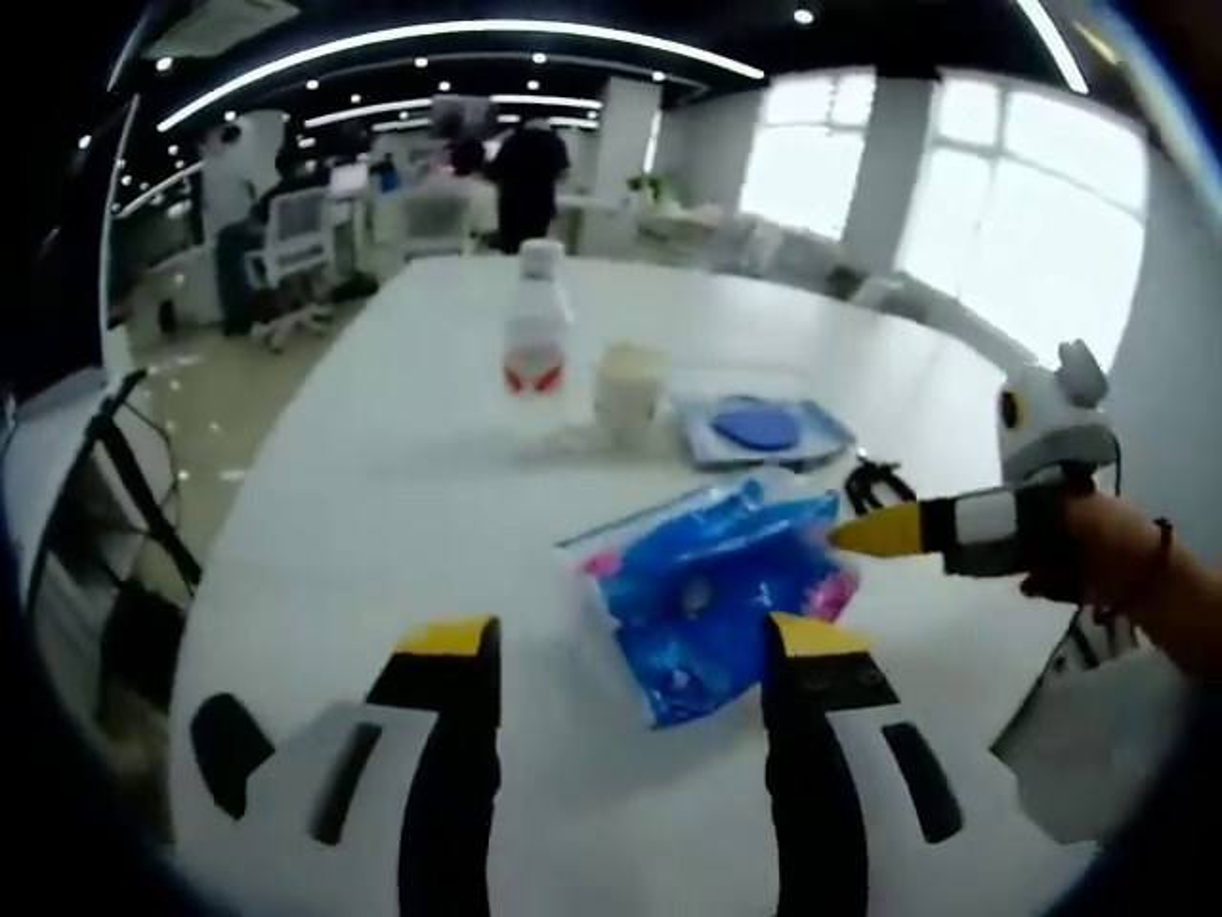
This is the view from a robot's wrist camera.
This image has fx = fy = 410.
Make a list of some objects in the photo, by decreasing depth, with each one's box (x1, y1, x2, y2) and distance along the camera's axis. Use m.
white office chair: [401, 181, 474, 260], 1.912 m
beige cup: [594, 342, 664, 449], 0.324 m
white plastic bottle: [502, 239, 573, 399], 0.279 m
blue plastic package: [588, 480, 855, 728], 0.157 m

